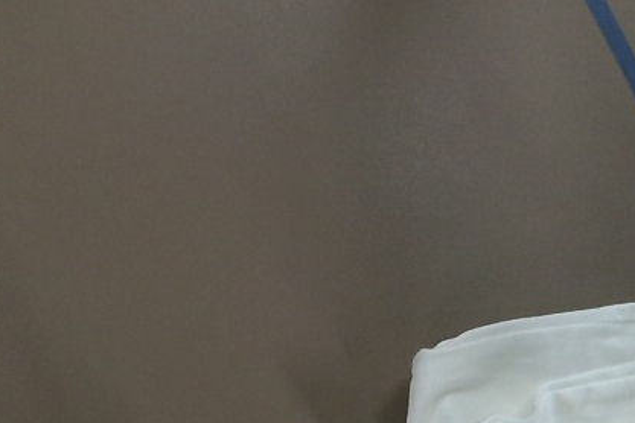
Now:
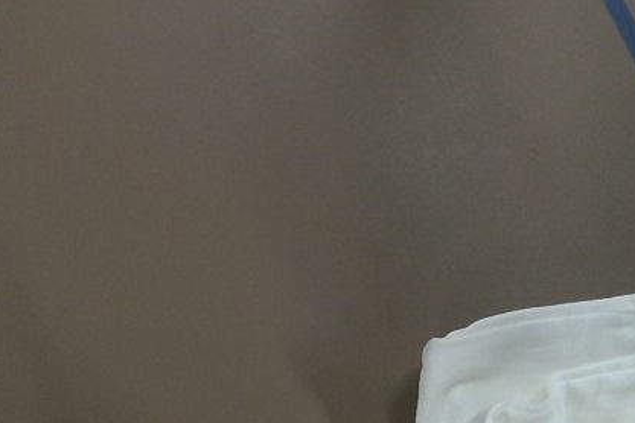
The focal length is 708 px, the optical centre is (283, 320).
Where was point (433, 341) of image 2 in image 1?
[422, 352]
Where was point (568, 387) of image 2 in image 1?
[556, 397]
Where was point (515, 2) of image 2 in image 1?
[505, 14]
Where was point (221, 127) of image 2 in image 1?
[213, 138]
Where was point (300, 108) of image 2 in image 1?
[292, 120]
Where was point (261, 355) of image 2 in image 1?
[253, 365]
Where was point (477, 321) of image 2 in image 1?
[466, 332]
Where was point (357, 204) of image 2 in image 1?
[348, 215]
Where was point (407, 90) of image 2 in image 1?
[397, 102]
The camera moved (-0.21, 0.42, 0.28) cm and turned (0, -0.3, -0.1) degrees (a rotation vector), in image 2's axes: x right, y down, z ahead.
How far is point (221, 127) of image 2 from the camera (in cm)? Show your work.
In image 1: (213, 138)
Lens distortion: small
With the camera's turn undone = (213, 138) rotated by (0, 0.3, 0.1) degrees = (217, 138)
Shift in y = 138 - 127 = 11 px
Pixels from centre = 138 - 320 = -182 px
Depth = (focal length × move down - pixels from centre × move ahead) / shift = (708 × 0.42 - (-182) × 0.28) / 11 = (297.36 - (-50.96)) / 11 = 348.32 / 11 = 31.7 cm
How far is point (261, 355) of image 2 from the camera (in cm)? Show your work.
In image 1: (253, 365)
Lens distortion: small
With the camera's turn undone = (253, 365) rotated by (0, 0.3, 0.1) degrees = (257, 365)
Shift in y = 365 - 355 = 10 px
Pixels from centre = 365 - 320 = 45 px
Depth = (focal length × move down - pixels from centre × move ahead) / shift = (708 × 0.42 - 45 × 0.28) / 10 = (297.36 - 12.6) / 10 = 284.76 / 10 = 28.5 cm
